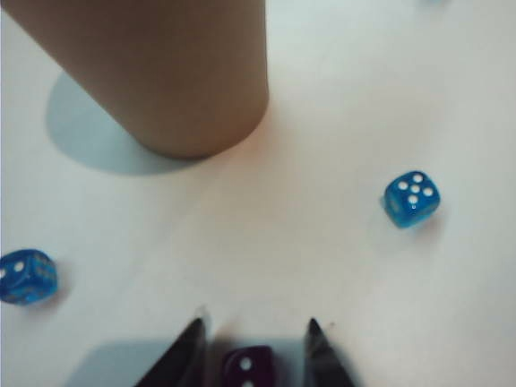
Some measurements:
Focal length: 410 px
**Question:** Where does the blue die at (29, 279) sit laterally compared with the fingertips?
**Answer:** That's 6.2 centimeters to the left.

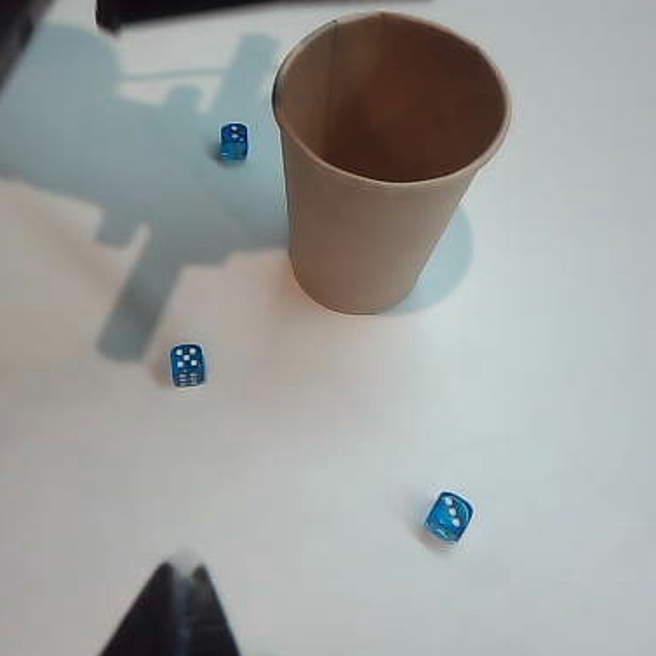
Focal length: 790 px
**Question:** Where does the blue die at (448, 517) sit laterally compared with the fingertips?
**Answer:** That's 6.9 centimeters to the right.

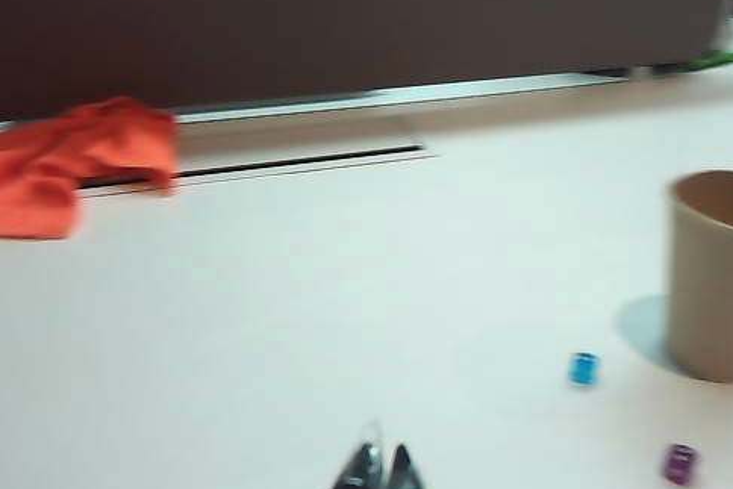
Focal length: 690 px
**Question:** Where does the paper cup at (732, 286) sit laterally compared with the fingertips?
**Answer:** That's 14.2 centimeters to the right.

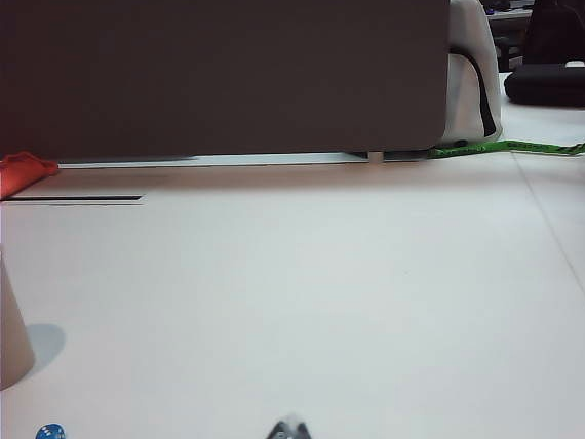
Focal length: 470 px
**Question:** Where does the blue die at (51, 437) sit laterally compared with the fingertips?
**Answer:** That's 16.4 centimeters to the left.

